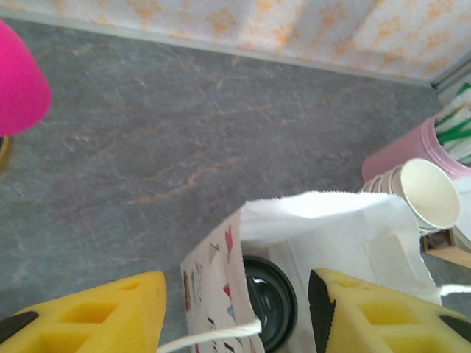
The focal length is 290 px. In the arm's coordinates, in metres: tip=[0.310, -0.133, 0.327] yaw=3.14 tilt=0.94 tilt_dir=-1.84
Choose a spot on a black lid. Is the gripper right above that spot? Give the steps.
Black lid: at (272, 294)
Spot straight below the gripper: (154, 307)
Offset right in the image ≈ 0.088 m
Offset up in the image ≈ 0.007 m
Image right, in the arm's axes = (cos(yaw), sin(yaw)) = (cos(3.14), sin(3.14)) = (-1.000, 0.002)
Image up, in the arm's axes = (-sin(yaw), cos(yaw)) = (-0.002, -1.000)
Move = offset right × image right + offset up × image up = 0.088 × (-1.000, 0.002) + 0.007 × (-0.002, -1.000) = (-0.088, -0.007) m
Goal = tip + move = (0.310, -0.133) + (-0.088, -0.007) = (0.222, -0.140) m
Distance to move = √((-0.088)² + (-0.007)²) = 0.088 m
Lined up (within 0.02 m)? 0.088 ≥ 0.02, so no
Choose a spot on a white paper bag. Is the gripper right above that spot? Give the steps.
White paper bag: at (362, 235)
Spot straight below the gripper: (154, 307)
Offset right in the image ≈ 0.141 m
Offset up in the image ≈ 0.049 m
Image right, in the arm's axes = (cos(yaw), sin(yaw)) = (cos(3.14), sin(3.14)) = (-1.000, 0.002)
Image up, in the arm's axes = (-sin(yaw), cos(yaw)) = (-0.002, -1.000)
Move = offset right × image right + offset up × image up = 0.141 × (-1.000, 0.002) + 0.049 × (-0.002, -1.000) = (-0.141, -0.049) m
Goal = tip + move = (0.310, -0.133) + (-0.141, -0.049) = (0.169, -0.182) m
Distance to move = √((-0.141)² + (-0.049)²) = 0.149 m
Lined up (within 0.02 m)? 0.149 ≥ 0.02, so no
